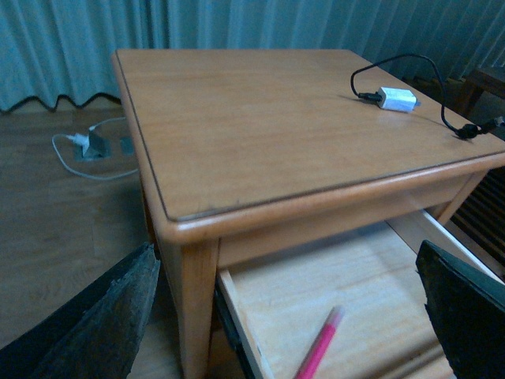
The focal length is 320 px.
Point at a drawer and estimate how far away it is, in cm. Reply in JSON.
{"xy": [281, 295], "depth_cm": 44.5}
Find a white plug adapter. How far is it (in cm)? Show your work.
Position in the image: (397, 99)
Edge pixels: (382, 98), (418, 102)
Apparent size = sqrt((418 - 382)^2 + (102 - 98)^2) = 36 px
Actual size ≈ 5.6 cm
Distance = focal length * actual size / apparent size = 320 * 5.6 / 36 = 49.8 cm
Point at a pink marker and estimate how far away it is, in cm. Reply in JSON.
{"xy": [308, 365], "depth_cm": 36.8}
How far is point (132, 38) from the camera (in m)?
1.282
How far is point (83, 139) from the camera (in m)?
1.151
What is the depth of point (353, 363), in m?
0.383
